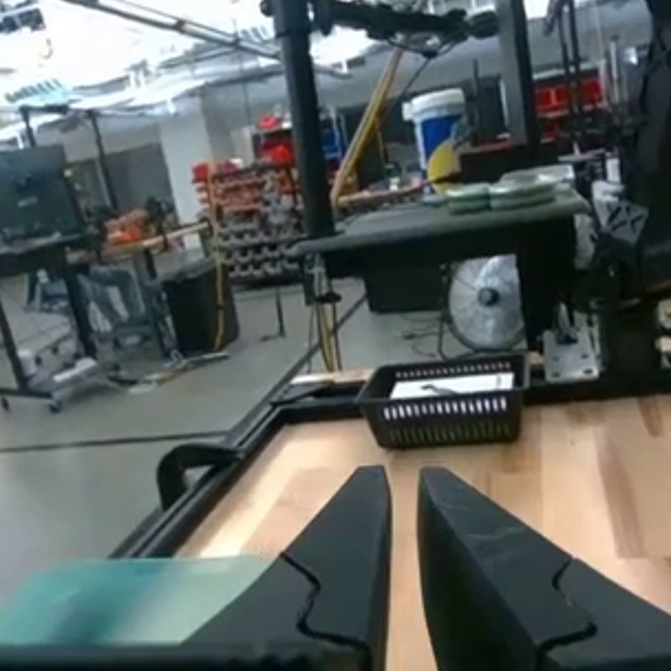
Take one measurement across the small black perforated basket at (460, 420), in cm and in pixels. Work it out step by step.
Actual size ≈ 14.2 cm
Opposite edges: (358, 407), (521, 397)
Size in pixels = √((521 - 358)² + (407 - 397)²) = 163 px
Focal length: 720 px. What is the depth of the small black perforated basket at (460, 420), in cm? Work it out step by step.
Distance = focal length · actual size / size in pixels = 720 · 14.2 / 163 = 62.7 cm
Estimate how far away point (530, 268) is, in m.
1.056
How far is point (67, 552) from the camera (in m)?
2.402
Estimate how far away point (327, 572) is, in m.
0.070
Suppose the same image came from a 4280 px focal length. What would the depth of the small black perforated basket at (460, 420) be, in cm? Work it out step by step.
Distance = focal length · actual size / size in pixels = 4280 · 14.2 / 163 = 372.9 cm
